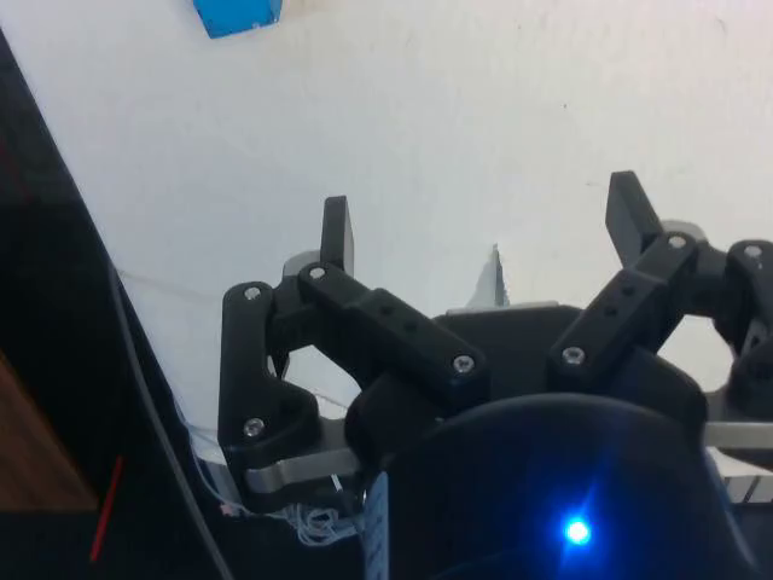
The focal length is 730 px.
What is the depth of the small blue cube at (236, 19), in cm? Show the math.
Physical size ≈ 5.0 cm
Edges: (202, 19), (277, 19)
Size in pixels = 277 - 202 = 75 px
Distance from the camera = focal length × physical size / size in pixels = 730 × 5.0 / 75 = 48.7 cm
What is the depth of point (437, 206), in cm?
67.1
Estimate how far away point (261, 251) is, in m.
0.715
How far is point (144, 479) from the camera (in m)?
1.248
